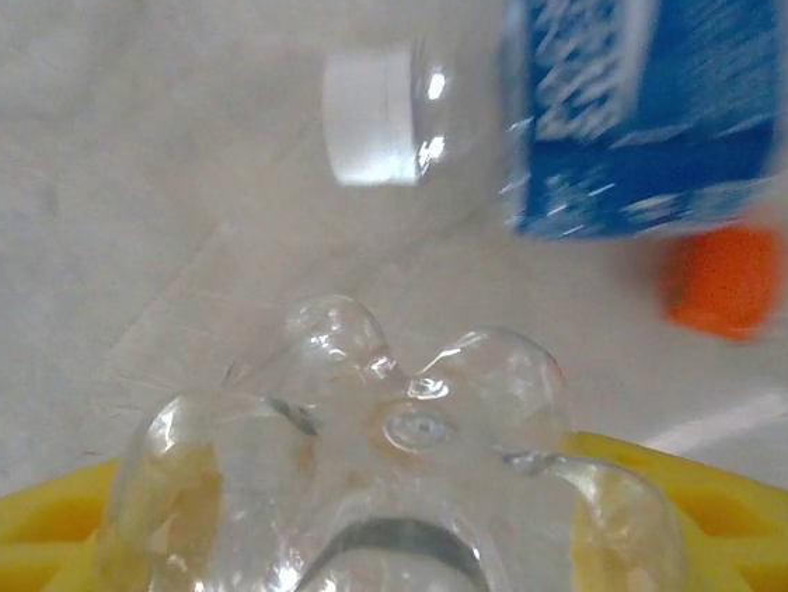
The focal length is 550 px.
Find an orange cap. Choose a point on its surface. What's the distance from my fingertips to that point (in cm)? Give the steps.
Where the fingertips would meet: at (386, 465), depth ≈ 9.3 cm
Orange cap: at (724, 281), depth ≈ 13.3 cm
Ahead = object depth - fingertip depth = 13.3 - 9.3 = 4.0 cm
Right of the fingertips ≈ 8.2 cm
Down from the fingertips ≈ -2.9 cm
Straight-line distance = √(ahead² + right² + down²) = √(4.0² + 8.2² + (-2.9)²) = 9.6 cm
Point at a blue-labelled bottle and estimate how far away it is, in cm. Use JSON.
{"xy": [642, 87], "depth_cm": 9.8}
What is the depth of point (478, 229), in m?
0.168
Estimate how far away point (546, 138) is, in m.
0.103
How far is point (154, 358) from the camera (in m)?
0.184
